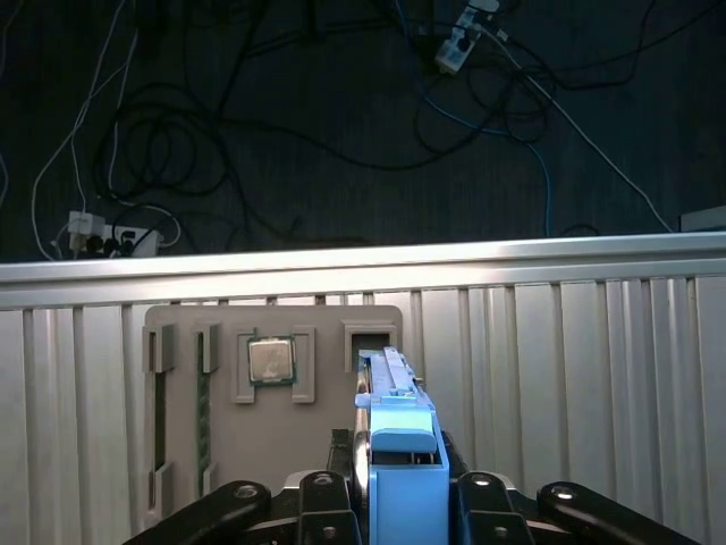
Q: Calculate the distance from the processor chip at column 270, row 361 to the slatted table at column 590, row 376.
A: 26.5 cm
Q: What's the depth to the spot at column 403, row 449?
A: 12.1 cm
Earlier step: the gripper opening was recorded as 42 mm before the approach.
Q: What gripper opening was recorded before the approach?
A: The recorded gripper opening was 42 mm.
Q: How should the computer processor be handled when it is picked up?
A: It should be held gently by its edges, without touching the contacts on its underside.
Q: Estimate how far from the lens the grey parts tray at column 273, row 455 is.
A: 35.8 cm
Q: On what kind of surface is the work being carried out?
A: A ribbed metal tabletop
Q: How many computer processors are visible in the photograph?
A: There is one computer processor visible.
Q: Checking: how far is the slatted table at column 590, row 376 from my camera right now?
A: 37.6 cm
